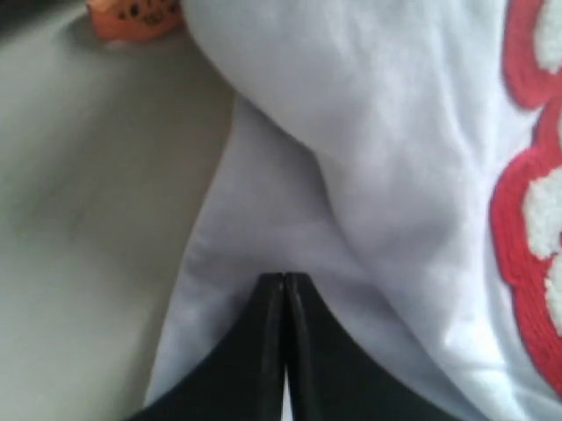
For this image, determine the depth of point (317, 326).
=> about 87 mm
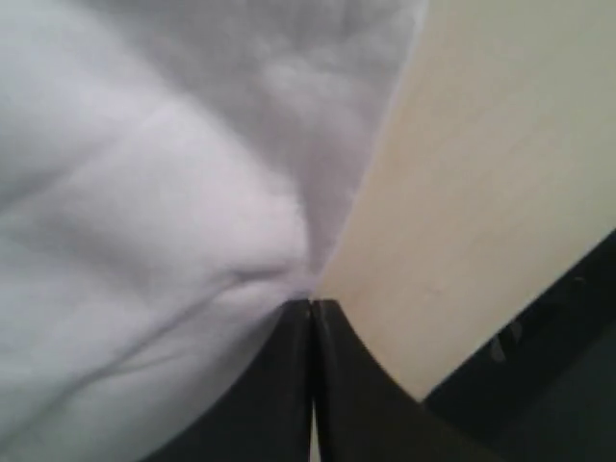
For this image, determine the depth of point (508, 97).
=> about 108 mm
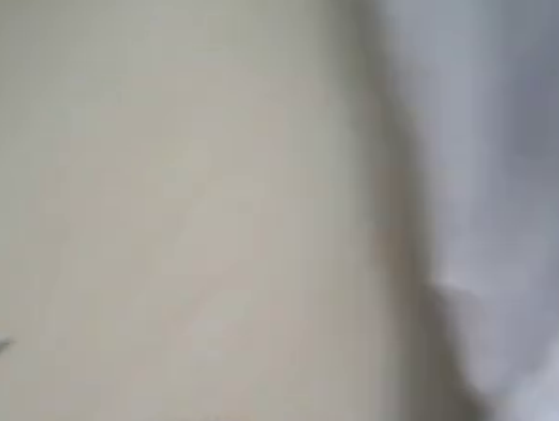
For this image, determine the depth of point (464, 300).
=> about 190 mm
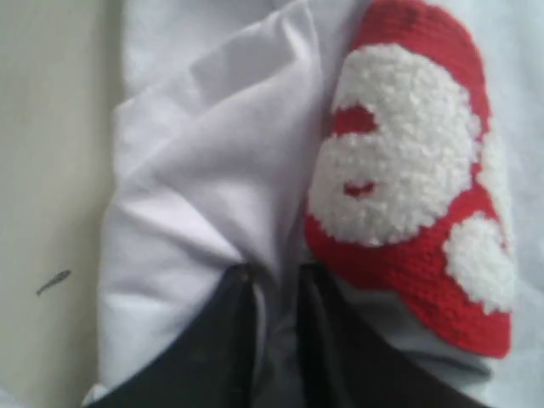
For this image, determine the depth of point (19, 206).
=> about 136 mm
